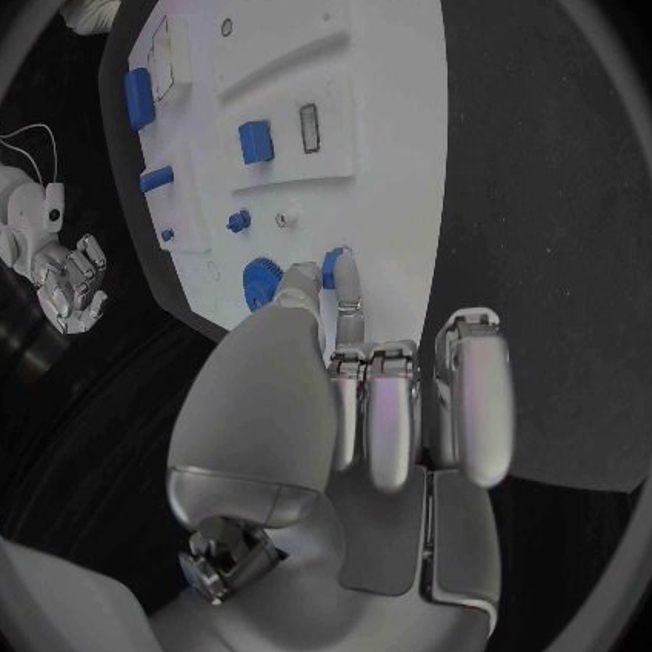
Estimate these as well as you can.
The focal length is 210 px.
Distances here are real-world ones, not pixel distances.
Query: need distance pixel [303, 93] to pixel [140, 249]
Tell me briefly.
Result: Just about 50.3 cm.
Query: For this photo, is pixel [226, 126] or pixel [445, 156] closer to the camera? Answer in a sentence.
Result: It's pixel [445, 156].
Query: farther from camera: pixel [140, 249] or pixel [334, 239]? Tell me briefly.
Result: Pixel [140, 249], by depth.
Query: Please report the distance between the lens and pixel [163, 289]. Answer in a sentence.
Result: It's about 36.8 cm away.
Query: If I drew a straight line from pixel [445, 156] to pixel [337, 211], how long would it be? Tell me briefly.
Result: Roughly 7.2 cm.
Query: Please report the distance between the lens and pixel [337, 211]. Tell me briefly.
Result: 12.8 cm from the camera.
Query: Estimate depth: pixel [303, 93]. Tell me briefly.
Result: About 9.2 cm from the camera.
